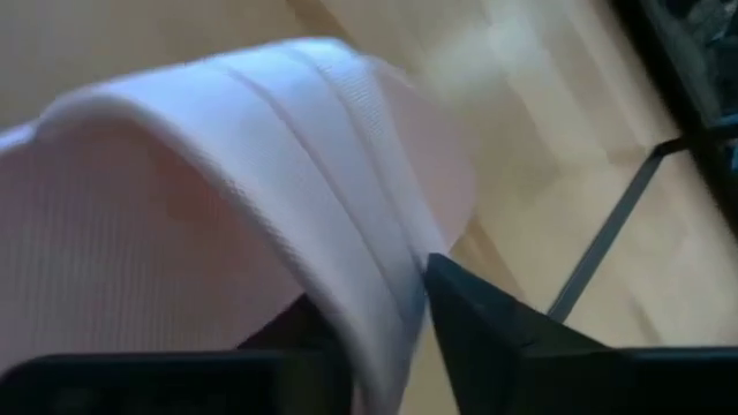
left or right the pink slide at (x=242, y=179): Left.
